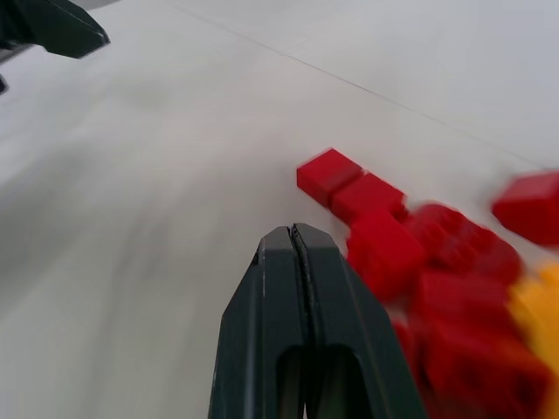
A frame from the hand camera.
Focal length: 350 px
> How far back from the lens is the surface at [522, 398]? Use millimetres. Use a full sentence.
The distance from the camera to the surface at [522, 398] is 109 millimetres.
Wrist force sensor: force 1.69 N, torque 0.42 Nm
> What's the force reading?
1.69 N
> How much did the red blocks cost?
I can't tell their price from a photo.
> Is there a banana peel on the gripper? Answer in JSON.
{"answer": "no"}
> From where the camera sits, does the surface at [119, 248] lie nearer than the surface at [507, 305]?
no
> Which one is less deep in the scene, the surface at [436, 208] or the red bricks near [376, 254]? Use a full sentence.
Of the red bricks near [376, 254] and the surface at [436, 208], the one nearer the lens is the red bricks near [376, 254].
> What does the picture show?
A dark gripper is over a pale surface next to a cluster of red blocks, with something yellow-orange at the right edge.
